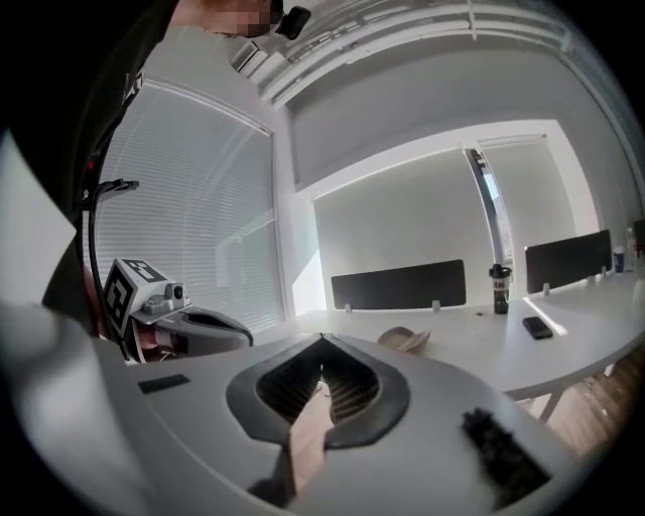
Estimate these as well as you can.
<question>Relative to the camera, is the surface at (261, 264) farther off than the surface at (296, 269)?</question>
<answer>No</answer>
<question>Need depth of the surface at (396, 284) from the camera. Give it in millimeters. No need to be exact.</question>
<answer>797 millimetres</answer>
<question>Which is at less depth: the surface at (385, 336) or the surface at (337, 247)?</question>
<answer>The surface at (385, 336)</answer>
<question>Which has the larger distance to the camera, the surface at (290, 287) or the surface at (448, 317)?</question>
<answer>The surface at (290, 287)</answer>
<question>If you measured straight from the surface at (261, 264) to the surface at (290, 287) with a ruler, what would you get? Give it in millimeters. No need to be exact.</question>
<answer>276 millimetres</answer>
